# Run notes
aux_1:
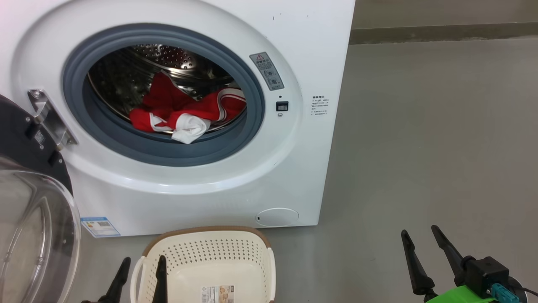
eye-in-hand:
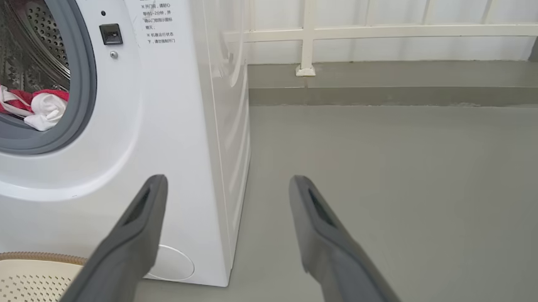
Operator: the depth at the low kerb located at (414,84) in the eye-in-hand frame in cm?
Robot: 111.5
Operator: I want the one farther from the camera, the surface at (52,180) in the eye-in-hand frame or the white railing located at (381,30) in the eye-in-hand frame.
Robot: white railing located at (381,30) in the eye-in-hand frame
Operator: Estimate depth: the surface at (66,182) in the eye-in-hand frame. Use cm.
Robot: 43.3
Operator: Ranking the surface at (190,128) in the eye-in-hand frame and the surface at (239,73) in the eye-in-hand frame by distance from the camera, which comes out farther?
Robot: surface at (239,73) in the eye-in-hand frame
